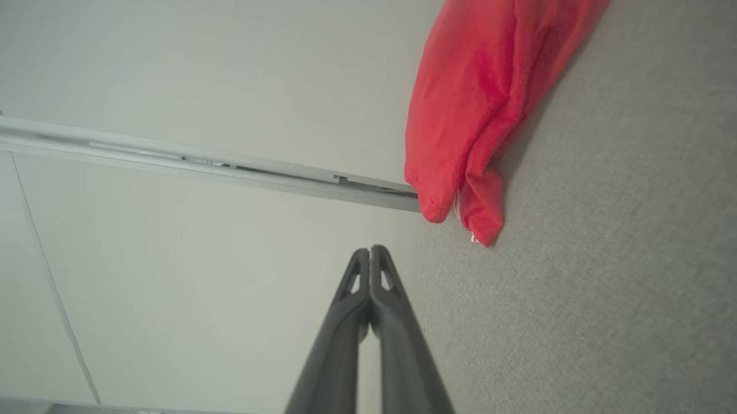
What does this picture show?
A dark two-fingered gripper points toward a grey surface where a crumpled piece of red fabric lies, with pale panels on the left.

Need depth of the point at 295,238 from the camera.
29.5 inches

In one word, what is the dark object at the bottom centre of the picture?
Gripper

Between the point at 483,109 and the point at 405,194, how far is it?
20.5 inches

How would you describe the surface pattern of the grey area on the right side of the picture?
Finely speckled

